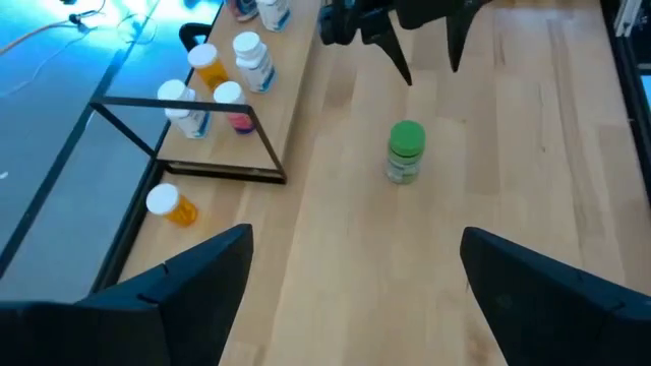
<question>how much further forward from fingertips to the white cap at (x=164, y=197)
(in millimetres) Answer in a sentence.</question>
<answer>The forward offset of the white cap at (x=164, y=197) from the gripper's fingertips along the gripper's pointing direction is 317 mm.</answer>
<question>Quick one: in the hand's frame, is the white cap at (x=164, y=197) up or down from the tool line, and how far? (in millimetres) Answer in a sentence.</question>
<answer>The up/down offset of the white cap at (x=164, y=197) from the tool axis, in the end effector's frame, is 112 mm down.</answer>
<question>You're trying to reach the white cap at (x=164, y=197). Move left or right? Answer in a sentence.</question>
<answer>To reach the white cap at (x=164, y=197), the hand has to go left.</answer>
